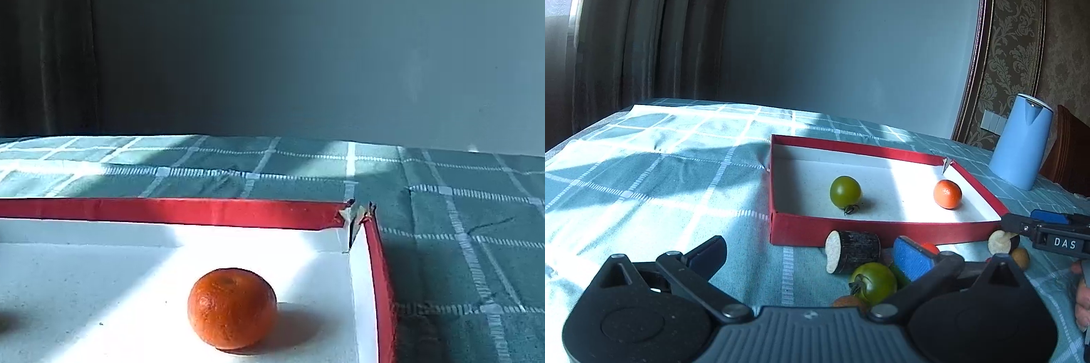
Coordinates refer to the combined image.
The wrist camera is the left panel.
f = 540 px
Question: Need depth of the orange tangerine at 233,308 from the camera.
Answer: ~24.7cm

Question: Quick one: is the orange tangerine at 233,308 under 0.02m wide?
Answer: No

